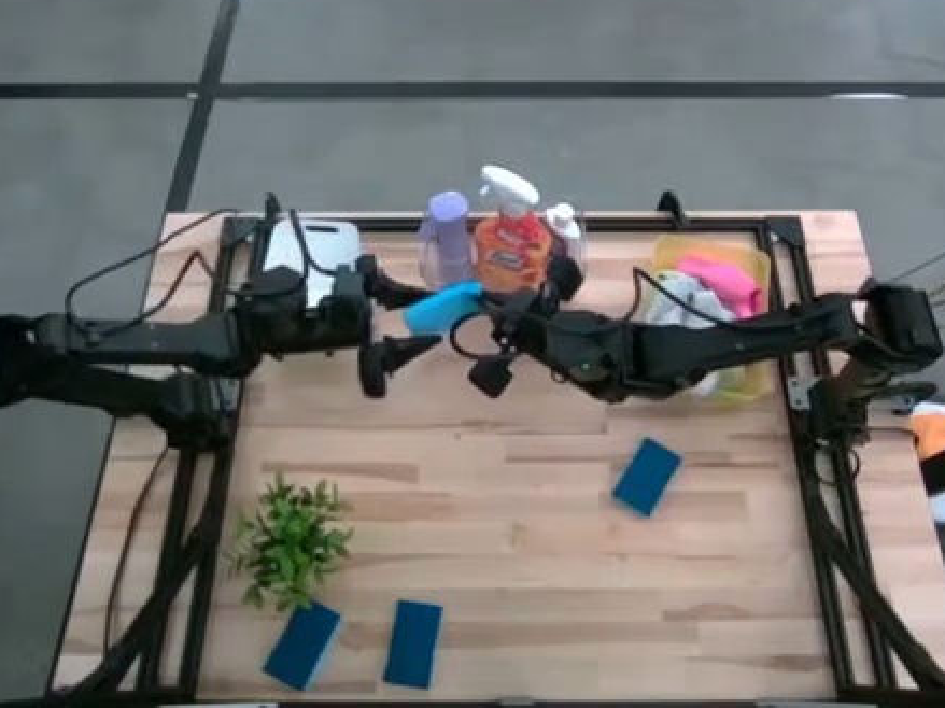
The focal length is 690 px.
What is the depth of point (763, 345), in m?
0.689
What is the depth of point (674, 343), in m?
0.734
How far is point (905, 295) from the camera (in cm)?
68.4
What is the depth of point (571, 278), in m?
0.812
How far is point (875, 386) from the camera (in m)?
0.796
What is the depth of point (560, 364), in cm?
77.1
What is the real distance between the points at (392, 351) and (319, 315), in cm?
10.2
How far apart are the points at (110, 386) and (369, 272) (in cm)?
33.6
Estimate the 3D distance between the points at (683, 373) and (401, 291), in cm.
36.3
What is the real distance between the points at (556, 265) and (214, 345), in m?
0.408
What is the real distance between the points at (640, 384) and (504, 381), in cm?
16.9
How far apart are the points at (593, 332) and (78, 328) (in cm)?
53.6
